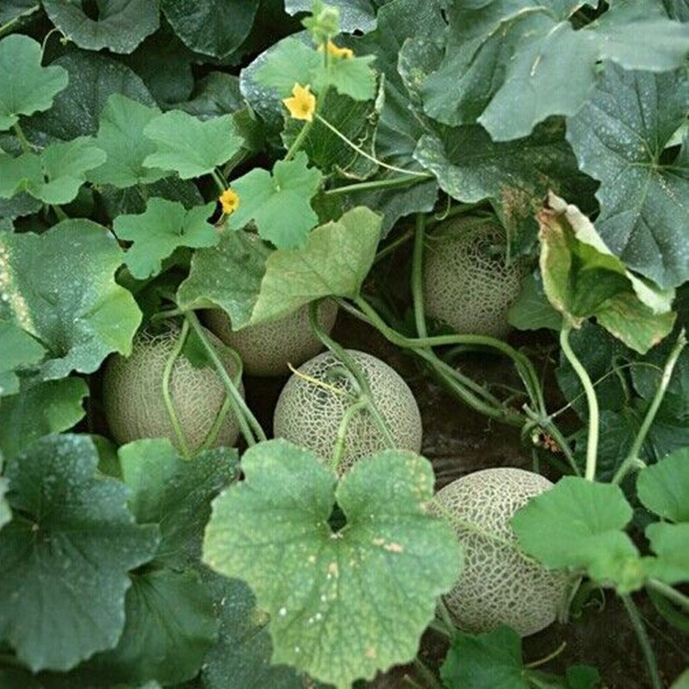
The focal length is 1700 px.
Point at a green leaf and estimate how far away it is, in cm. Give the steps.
Position in the image: (598, 281)
Edge pixels: (538, 215), (659, 341)
Span in pixels = sqrt((659 - 538)^2 + (341 - 215)^2) = 175 px
Real span ≈ 15.5 cm
Depth = focal length * real span / span in pixels = 1700 * 15.5 / 175 = 150.6 cm
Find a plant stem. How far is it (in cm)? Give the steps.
Position in the image: (589, 400)
Edge pixels: (568, 323), (594, 480)
Span in pixels = sqrt((594 - 568)^2 + (480 - 323)^2) = 159 px
Real span ≈ 14.3 cm
Depth = focal length * real span / span in pixels = 1700 * 14.3 / 159 = 152.9 cm
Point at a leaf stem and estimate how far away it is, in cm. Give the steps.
Position in the image: (652, 410)
Edge pixels: (617, 482), (683, 329)
Span in pixels = sqrt((683 - 617)^2 + (482 - 329)^2) = 167 px
Real span ≈ 15.2 cm
Depth = focal length * real span / span in pixels = 1700 * 15.2 / 167 = 154.7 cm
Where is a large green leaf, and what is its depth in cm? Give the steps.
Position in the image: (282, 271)
Edge pixels: (177, 299), (377, 244)
Span in pixels = sqrt((377 - 177)^2 + (299 - 244)^2) = 207 px
Real span ≈ 19.0 cm
Depth = focal length * real span / span in pixels = 1700 * 19.0 / 207 = 156.0 cm
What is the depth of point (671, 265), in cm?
151.5
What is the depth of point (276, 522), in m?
1.380
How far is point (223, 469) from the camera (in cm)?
149.7
